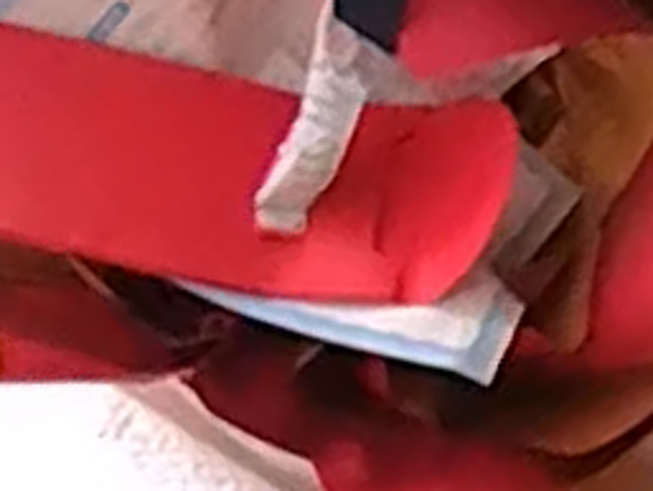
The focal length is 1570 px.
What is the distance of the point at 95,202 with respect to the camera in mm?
585

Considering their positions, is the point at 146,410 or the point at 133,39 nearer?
the point at 133,39

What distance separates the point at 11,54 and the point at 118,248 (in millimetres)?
100

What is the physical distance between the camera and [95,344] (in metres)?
0.593

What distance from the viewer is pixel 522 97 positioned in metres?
0.672

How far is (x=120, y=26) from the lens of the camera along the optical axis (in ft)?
2.048

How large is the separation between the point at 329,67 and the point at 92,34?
0.111 m

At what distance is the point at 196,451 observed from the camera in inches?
31.30

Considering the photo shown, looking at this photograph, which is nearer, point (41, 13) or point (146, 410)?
point (41, 13)

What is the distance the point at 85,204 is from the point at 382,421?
0.445ft

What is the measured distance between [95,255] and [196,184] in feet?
0.155

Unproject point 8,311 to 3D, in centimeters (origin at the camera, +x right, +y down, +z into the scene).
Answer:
(-12.2, 2.5, 59.9)

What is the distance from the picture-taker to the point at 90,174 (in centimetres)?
59.2

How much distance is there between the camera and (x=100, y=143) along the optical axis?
600mm

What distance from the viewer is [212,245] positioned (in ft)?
1.892

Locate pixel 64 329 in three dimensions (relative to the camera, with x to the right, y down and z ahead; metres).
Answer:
(-0.099, 0.032, 0.593)

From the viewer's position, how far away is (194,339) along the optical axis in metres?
0.581

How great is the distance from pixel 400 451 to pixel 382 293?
59mm

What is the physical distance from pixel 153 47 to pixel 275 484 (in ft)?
0.832

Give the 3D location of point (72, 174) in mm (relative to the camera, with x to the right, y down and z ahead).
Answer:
(-96, -27, 591)

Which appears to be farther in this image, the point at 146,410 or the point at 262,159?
the point at 146,410
